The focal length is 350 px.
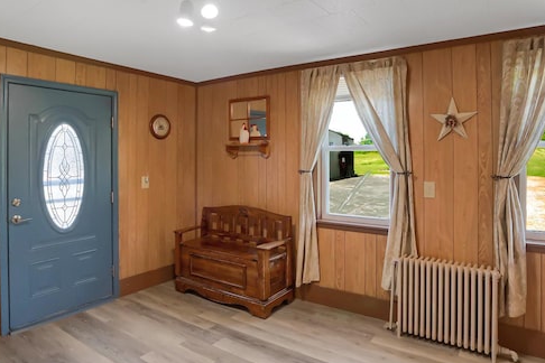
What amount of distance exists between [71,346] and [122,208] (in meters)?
1.36

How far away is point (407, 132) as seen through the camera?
2990 mm

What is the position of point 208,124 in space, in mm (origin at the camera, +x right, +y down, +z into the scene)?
(-790, -701, 4327)

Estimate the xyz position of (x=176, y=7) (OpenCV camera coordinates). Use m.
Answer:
(-0.60, -1.09, 2.16)

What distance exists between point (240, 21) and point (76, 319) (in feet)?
9.46

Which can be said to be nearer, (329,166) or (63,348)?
(63,348)

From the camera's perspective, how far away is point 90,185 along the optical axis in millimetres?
3402

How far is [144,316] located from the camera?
10.8 ft

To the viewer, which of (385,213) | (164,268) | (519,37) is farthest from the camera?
(164,268)

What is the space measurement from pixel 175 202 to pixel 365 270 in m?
2.29

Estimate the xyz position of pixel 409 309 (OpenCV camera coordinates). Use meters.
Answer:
(1.10, 1.02, 2.86)

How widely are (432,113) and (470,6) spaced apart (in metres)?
0.94

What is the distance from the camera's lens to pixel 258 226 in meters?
3.76

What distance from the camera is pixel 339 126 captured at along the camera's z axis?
3.53 meters

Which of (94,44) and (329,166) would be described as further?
(329,166)

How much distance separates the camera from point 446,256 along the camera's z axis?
2.90 meters

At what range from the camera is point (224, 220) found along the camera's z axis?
3.99 meters

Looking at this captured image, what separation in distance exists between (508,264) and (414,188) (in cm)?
86

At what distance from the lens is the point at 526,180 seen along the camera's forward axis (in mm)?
2665

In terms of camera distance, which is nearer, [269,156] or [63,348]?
[63,348]

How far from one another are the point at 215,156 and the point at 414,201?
7.59 feet

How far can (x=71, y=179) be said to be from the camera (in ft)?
10.7

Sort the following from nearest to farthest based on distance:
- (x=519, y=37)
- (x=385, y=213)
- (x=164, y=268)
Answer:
(x=519, y=37) < (x=385, y=213) < (x=164, y=268)
